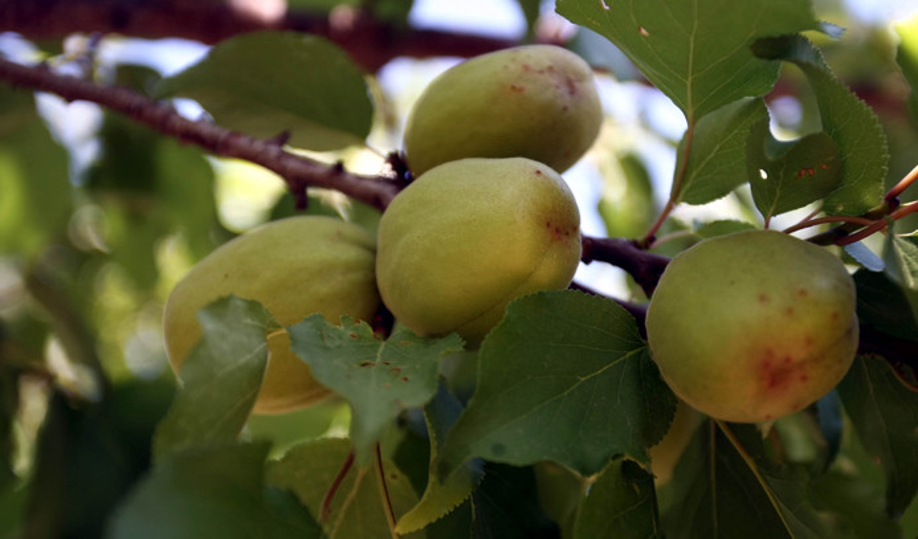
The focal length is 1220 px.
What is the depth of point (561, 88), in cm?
25.8
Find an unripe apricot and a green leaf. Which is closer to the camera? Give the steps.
Unripe apricot: at (282, 290), depth ≈ 24.3 cm
Green leaf: at (561, 387), depth ≈ 20.7 cm
Depths: 20.7 < 24.3
Answer: green leaf
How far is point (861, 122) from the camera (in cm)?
21.4
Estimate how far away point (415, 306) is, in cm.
22.4
